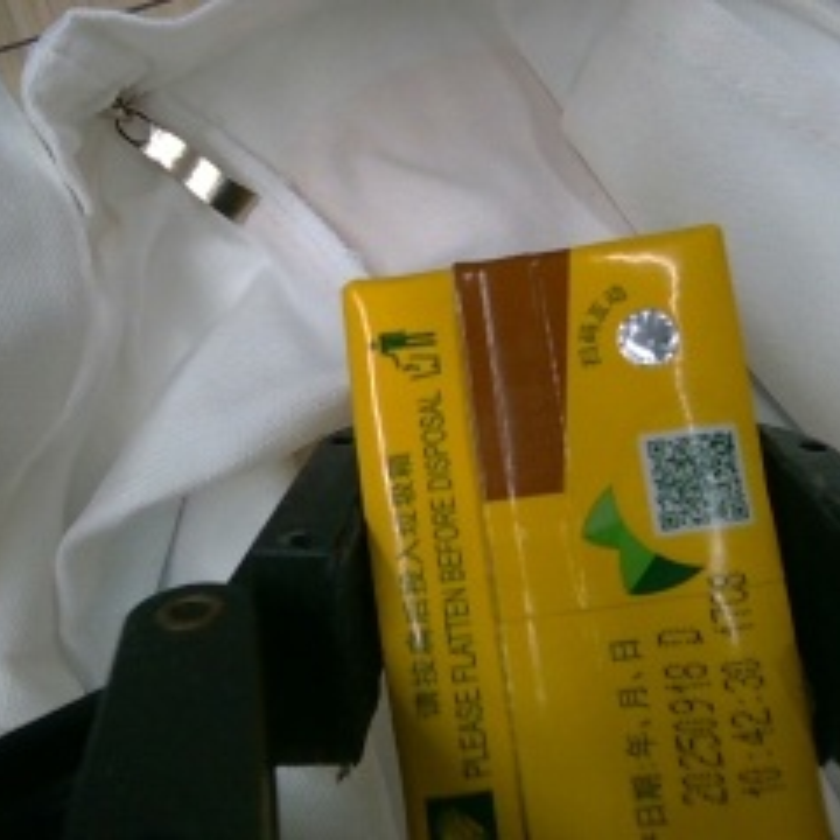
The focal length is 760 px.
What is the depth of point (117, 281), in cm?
15.1
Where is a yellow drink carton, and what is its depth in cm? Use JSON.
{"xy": [593, 673], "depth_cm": 7.5}
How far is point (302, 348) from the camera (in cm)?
15.1
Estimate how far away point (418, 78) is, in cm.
18.3
